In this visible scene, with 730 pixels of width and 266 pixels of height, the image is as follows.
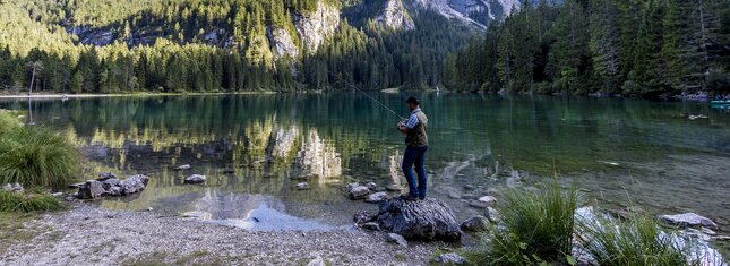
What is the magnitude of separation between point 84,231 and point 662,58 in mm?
67096

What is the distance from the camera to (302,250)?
27.5 feet

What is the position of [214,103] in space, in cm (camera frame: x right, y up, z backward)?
(-2866, 560, -7931)

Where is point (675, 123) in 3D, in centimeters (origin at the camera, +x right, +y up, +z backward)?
(2220, 65, -2983)

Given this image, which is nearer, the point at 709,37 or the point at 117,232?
the point at 117,232

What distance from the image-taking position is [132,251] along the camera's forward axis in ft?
26.6

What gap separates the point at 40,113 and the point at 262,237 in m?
54.5

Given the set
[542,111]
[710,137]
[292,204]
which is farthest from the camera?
[542,111]

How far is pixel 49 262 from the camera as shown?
24.4 ft

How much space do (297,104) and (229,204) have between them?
66576 millimetres

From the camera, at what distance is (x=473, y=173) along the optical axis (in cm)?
1714

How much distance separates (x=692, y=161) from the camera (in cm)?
1745

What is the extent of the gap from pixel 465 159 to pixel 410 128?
11.0 metres

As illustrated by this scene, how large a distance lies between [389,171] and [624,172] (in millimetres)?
9124

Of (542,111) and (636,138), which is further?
(542,111)

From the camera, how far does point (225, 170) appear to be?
18.5 m

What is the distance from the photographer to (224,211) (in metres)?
12.4

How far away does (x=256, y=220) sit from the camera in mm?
11578

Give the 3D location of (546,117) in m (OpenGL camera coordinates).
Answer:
(16.93, 1.48, -38.94)

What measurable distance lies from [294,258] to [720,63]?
62733 mm

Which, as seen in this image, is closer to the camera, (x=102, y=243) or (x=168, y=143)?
(x=102, y=243)

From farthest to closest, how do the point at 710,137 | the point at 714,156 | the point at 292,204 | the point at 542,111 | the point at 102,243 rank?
the point at 542,111 → the point at 710,137 → the point at 714,156 → the point at 292,204 → the point at 102,243

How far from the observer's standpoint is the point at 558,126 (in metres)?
31.6
